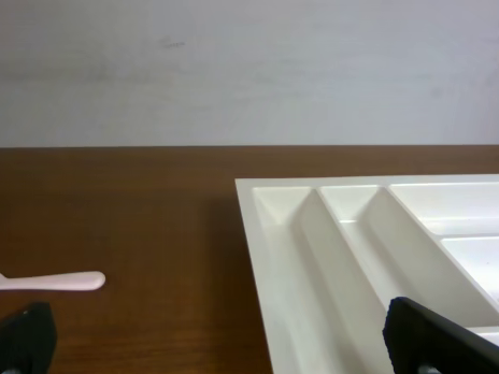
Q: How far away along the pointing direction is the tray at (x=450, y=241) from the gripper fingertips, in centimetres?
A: 20.9 cm.
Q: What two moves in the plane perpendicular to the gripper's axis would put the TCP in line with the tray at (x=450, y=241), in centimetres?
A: 21.8 cm to the right, 11.5 cm down.
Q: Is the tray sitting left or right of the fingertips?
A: Right.
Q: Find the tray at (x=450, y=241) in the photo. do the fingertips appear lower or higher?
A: Lower.
